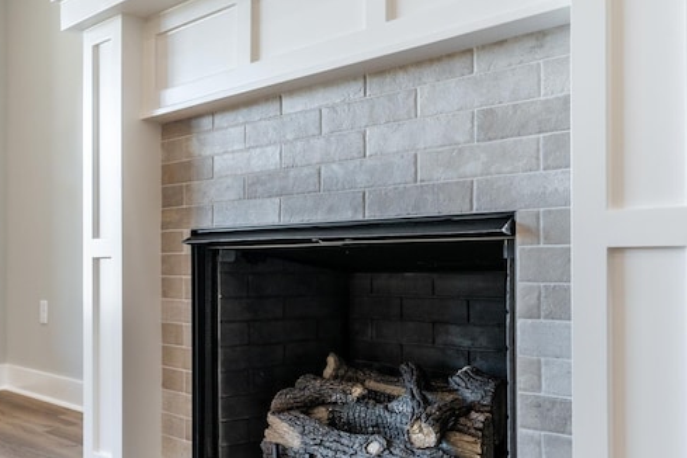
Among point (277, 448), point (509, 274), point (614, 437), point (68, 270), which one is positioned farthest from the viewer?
point (68, 270)

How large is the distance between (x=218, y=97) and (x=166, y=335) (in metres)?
0.71

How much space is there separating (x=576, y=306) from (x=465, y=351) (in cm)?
82

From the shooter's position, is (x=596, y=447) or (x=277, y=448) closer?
(x=596, y=447)

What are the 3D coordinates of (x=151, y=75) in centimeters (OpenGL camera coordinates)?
(-56, 45, -206)

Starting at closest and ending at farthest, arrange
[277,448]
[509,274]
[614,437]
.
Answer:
1. [614,437]
2. [509,274]
3. [277,448]

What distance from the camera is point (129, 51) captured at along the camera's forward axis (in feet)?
6.72

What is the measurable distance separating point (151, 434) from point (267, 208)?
2.59ft

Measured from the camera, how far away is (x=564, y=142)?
1235 millimetres

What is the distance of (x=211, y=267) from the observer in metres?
1.96

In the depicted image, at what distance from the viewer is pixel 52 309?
3577 mm

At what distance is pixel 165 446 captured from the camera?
2.03 m

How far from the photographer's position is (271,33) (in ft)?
5.67

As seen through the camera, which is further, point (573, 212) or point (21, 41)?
point (21, 41)

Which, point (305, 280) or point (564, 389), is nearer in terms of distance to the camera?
point (564, 389)

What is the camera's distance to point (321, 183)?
5.43 ft

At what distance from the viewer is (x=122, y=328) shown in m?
1.98

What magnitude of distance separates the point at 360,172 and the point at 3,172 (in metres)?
3.07

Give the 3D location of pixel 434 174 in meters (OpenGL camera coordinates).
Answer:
(0.19, 0.11, -1.43)

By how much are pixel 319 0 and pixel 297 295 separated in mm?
868

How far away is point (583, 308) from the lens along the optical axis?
3.68 ft

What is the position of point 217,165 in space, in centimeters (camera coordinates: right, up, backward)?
(-35, 17, -192)

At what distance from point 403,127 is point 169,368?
104 centimetres
